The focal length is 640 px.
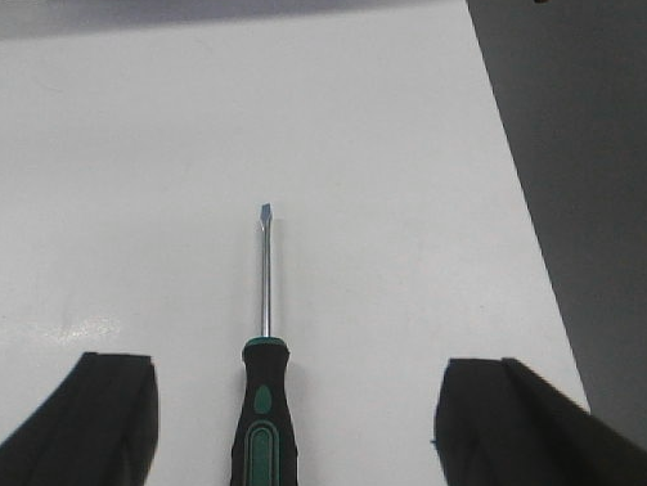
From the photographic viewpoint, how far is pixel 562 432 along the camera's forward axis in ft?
0.29

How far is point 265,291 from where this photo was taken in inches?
15.03

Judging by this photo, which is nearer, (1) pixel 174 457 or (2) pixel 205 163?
(1) pixel 174 457

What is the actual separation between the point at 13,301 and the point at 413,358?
246mm

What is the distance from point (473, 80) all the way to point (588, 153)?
1016mm

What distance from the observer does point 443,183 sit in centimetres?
42.7

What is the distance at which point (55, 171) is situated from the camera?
1.498ft

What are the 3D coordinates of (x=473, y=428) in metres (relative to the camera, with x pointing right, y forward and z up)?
(0.022, 0.095, -0.027)

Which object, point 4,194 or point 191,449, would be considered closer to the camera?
point 191,449

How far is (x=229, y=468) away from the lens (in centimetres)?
32.6

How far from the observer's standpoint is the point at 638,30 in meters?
1.62

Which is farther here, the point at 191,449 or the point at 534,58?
the point at 534,58

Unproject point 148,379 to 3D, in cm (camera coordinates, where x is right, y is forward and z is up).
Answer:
(-2.9, 10.4, -2.2)

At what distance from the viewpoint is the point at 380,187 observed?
0.43 metres

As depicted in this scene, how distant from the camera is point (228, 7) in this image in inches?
22.04

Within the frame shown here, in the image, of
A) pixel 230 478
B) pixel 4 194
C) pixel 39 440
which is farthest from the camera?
pixel 4 194

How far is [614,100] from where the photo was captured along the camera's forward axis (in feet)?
4.86

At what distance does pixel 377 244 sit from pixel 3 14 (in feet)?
1.40

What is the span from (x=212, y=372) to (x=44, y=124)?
0.26 meters

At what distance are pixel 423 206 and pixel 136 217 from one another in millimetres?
192

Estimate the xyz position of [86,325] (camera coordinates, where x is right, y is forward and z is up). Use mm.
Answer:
(-142, 379, -50)

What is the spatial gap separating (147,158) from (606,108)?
1.29 m

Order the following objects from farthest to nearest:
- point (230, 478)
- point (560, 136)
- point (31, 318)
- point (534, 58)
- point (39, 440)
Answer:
point (534, 58) → point (560, 136) → point (31, 318) → point (230, 478) → point (39, 440)
